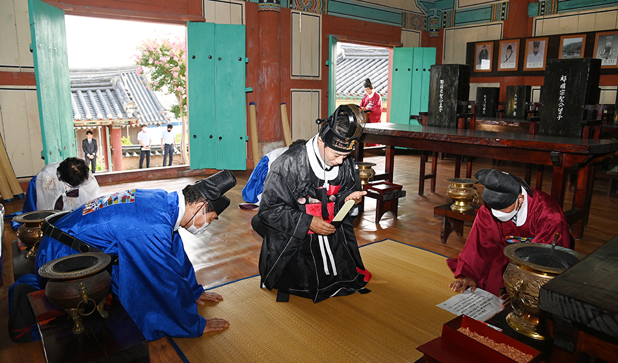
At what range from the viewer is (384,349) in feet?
7.41

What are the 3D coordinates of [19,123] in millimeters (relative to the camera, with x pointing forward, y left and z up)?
(5605, 3857, 772)

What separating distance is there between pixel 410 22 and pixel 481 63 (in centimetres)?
181

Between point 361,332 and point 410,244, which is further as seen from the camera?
point 410,244

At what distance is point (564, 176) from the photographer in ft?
11.3

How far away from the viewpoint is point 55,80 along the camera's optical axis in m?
5.32

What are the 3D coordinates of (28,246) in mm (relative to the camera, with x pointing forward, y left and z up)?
(2850, 1903, -441)

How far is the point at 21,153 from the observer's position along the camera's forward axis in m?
5.68

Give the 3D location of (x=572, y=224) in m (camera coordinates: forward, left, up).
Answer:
(3.94, -2.47, -0.40)

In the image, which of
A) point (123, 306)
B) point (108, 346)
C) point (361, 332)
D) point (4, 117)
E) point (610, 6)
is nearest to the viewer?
point (108, 346)

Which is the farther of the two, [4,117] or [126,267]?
[4,117]

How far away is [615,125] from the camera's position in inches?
254

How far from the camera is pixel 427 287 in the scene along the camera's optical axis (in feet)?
9.91

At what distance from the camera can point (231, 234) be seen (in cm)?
420

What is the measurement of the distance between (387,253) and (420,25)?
7.58 meters

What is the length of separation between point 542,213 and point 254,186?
3171 millimetres

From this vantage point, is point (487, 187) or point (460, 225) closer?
point (487, 187)

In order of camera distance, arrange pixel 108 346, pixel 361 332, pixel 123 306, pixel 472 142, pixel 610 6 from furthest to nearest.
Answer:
1. pixel 610 6
2. pixel 472 142
3. pixel 361 332
4. pixel 123 306
5. pixel 108 346

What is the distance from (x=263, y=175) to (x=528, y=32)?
704 cm

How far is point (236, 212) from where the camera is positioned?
5016 millimetres

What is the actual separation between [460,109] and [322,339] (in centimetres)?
392

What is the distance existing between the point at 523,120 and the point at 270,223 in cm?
595

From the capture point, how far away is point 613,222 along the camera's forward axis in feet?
15.2
